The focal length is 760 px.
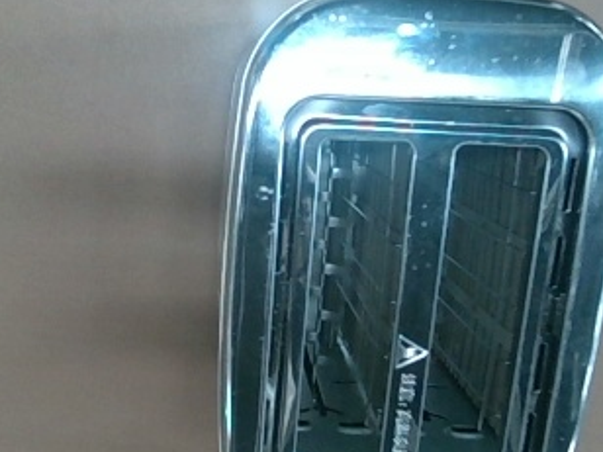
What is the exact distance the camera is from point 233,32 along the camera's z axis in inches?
18.08

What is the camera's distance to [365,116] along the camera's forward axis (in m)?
0.30

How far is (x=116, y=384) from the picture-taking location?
495 millimetres

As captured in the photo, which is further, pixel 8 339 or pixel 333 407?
pixel 8 339

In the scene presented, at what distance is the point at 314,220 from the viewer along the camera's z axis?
0.30 m

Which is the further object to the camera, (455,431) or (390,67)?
(455,431)

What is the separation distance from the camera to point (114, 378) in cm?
49.5

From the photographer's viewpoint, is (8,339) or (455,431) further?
(8,339)

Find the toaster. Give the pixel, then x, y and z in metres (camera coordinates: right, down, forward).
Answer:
[425, 300], at (0.049, 0.030, 0.317)

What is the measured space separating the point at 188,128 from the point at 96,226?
86 millimetres

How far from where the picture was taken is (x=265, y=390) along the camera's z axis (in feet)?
1.03

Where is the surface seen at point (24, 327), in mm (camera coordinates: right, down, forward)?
(-183, 67, 480)

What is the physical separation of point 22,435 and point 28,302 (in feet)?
0.32

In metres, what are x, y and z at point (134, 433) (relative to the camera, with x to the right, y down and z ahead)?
(-0.114, 0.142, 0.504)

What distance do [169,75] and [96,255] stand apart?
123 mm

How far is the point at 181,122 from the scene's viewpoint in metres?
0.47

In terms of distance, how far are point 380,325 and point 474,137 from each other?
0.301ft

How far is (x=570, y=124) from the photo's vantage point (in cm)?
30.8
